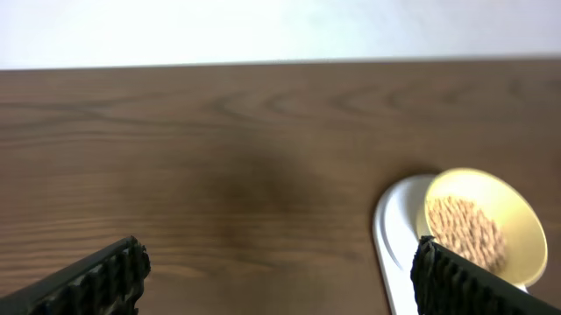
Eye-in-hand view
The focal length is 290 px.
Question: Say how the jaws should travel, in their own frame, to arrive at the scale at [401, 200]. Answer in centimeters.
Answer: 14.3 cm right, then 12.4 cm down, then 21.3 cm forward

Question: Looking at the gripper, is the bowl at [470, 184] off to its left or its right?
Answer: Right

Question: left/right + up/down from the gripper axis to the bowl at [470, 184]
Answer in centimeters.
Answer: 20.9 cm right, then 9.3 cm down

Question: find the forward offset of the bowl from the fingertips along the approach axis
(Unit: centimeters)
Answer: Approx. 20.0 cm

